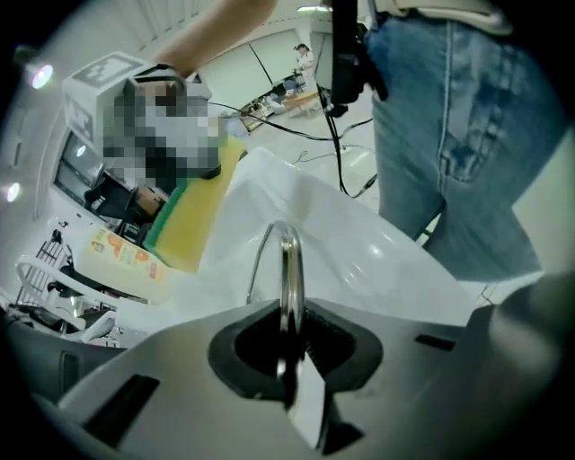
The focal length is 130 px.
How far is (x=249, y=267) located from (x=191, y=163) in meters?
0.322

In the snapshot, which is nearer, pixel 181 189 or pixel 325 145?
pixel 181 189

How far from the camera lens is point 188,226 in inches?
3.38

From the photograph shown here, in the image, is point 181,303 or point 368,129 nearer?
point 181,303

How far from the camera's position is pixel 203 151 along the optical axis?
0.284 feet

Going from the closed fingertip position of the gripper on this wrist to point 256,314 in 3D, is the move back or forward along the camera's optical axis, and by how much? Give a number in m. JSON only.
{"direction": "back", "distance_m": 0.036}

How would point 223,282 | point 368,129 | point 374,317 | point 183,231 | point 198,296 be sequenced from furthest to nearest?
point 368,129, point 223,282, point 198,296, point 183,231, point 374,317

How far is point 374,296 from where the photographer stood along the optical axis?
107 millimetres

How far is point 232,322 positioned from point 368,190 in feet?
3.606

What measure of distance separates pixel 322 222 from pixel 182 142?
15.8 cm

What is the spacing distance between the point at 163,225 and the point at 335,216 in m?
0.163

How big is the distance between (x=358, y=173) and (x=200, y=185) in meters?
1.197

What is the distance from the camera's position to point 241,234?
37.3cm

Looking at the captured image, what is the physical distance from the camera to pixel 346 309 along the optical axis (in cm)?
7.6

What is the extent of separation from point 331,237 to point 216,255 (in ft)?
1.187

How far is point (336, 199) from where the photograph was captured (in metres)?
0.160

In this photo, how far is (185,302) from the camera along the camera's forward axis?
0.235 m

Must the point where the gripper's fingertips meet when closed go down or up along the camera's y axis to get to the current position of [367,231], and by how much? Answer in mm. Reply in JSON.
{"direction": "up", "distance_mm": 52}

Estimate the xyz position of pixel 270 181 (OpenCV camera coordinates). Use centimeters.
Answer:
(-3.4, -8.8, 24.0)

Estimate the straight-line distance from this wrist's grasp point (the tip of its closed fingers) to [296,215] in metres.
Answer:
0.105

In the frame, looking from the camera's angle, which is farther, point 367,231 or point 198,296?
point 198,296

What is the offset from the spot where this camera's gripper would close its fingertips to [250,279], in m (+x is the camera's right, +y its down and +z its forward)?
(-0.113, 0.083, 0.236)

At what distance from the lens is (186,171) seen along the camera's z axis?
3.40 inches

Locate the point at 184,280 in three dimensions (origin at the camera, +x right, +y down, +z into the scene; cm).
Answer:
(-25.7, 12.6, 27.4)

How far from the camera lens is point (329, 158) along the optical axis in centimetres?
119.7

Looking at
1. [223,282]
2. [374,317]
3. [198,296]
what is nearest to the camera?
[374,317]

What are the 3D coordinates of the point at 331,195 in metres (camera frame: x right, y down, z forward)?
(0.054, -0.044, 0.165)
